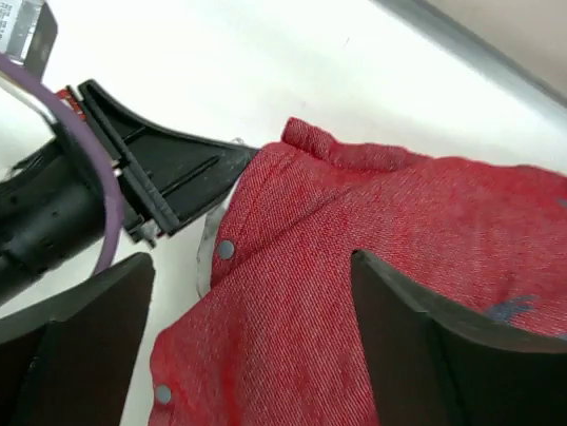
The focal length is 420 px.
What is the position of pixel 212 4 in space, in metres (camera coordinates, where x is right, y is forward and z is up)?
(-0.079, 0.455, 0.232)

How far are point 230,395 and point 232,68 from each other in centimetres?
33.1

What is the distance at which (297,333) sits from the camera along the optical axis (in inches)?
8.51

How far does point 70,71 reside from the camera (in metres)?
0.422

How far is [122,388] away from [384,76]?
0.418 metres

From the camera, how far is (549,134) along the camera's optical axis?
1.484 ft

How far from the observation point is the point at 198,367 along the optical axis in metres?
0.241

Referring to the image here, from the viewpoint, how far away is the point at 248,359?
221mm

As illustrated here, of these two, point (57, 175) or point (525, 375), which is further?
point (57, 175)

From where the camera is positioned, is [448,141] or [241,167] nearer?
[241,167]

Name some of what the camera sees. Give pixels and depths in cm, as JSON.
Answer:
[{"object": "pillowcase", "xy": [348, 213], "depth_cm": 24.1}]

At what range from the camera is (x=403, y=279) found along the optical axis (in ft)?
0.370

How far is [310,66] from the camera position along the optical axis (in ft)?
1.463

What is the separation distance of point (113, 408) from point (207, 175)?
0.540 feet

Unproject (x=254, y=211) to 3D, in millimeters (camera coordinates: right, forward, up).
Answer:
(-18, 252, 1)

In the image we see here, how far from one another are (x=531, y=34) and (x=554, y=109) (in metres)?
0.087

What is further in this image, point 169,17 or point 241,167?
point 169,17

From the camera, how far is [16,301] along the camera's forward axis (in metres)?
0.364
